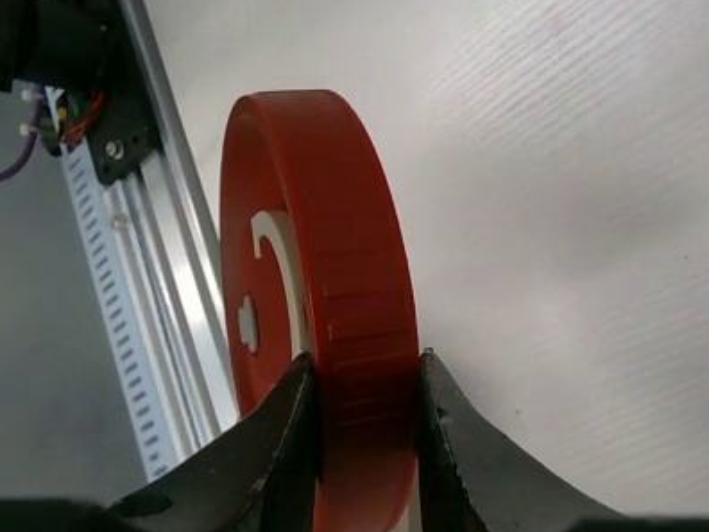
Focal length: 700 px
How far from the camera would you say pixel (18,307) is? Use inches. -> ~24.7 in
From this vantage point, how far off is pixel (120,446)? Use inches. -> ~21.0 in
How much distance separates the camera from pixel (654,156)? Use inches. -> ~11.4 in
